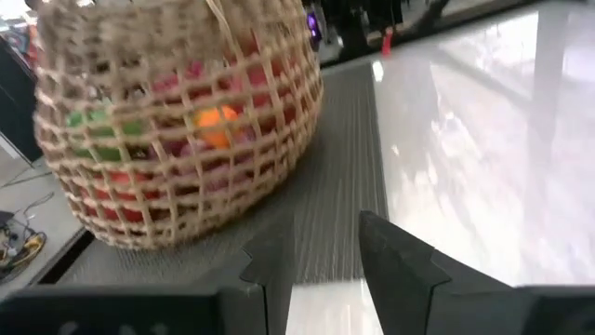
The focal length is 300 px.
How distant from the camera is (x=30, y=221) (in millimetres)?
2821

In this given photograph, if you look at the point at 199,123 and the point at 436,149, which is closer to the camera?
the point at 199,123

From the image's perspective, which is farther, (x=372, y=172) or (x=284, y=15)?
(x=372, y=172)

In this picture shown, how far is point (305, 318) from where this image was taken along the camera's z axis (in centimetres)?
21.2

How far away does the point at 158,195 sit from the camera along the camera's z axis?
269 mm

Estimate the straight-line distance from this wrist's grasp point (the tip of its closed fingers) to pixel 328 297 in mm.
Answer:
132

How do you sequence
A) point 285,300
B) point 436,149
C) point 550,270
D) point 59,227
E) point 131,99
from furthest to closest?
point 59,227, point 436,149, point 131,99, point 550,270, point 285,300

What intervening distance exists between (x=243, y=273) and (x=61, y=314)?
0.103 ft

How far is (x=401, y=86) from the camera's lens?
17.99 inches

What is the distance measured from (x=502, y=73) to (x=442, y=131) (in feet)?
0.479

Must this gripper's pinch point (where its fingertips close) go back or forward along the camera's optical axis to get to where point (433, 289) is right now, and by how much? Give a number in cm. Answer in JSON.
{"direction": "back", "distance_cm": 5.2}

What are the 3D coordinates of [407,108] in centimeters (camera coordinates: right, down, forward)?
(14.2, -8.1, 39.6)

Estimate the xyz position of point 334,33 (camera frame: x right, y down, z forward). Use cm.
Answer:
(7.0, -28.0, 61.3)

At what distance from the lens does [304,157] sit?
383 millimetres

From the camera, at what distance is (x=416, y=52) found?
0.548 meters

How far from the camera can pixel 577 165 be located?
0.236 meters

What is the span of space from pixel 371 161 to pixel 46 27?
0.990ft

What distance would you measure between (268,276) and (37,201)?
412.7 centimetres

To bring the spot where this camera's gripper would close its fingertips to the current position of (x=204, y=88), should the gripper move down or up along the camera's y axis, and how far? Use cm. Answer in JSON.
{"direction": "up", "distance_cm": 8.3}

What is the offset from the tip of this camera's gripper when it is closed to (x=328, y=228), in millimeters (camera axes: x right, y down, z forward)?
(16, 33, 163)

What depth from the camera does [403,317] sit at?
2.76 inches

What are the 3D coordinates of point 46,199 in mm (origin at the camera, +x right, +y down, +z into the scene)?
(-2688, 309, 3146)

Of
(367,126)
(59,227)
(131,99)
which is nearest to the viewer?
(131,99)

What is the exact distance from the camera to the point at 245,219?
323mm

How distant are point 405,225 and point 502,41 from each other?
0.400 m

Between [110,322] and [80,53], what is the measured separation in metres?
0.253

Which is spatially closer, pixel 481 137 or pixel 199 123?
pixel 199 123
